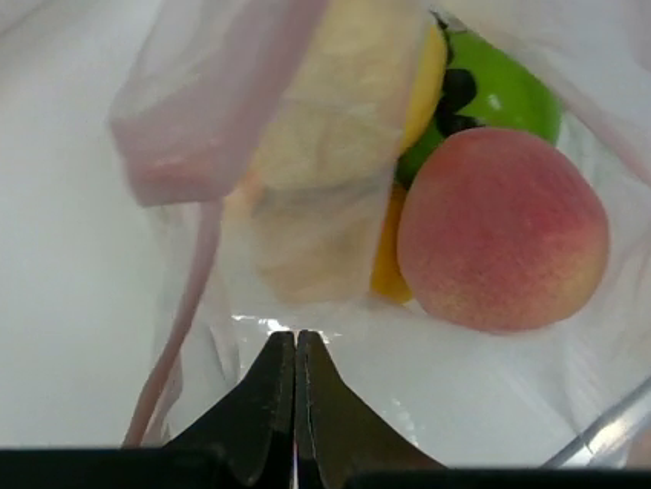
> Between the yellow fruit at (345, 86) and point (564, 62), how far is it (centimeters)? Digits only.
15.2
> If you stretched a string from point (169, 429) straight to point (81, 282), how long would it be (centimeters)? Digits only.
9.2
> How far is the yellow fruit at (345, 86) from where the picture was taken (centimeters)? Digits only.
26.7
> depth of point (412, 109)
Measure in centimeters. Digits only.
26.3
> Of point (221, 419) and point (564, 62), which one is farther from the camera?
point (564, 62)
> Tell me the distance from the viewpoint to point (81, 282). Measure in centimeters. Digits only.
31.7
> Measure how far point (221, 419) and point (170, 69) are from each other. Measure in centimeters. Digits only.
28.2
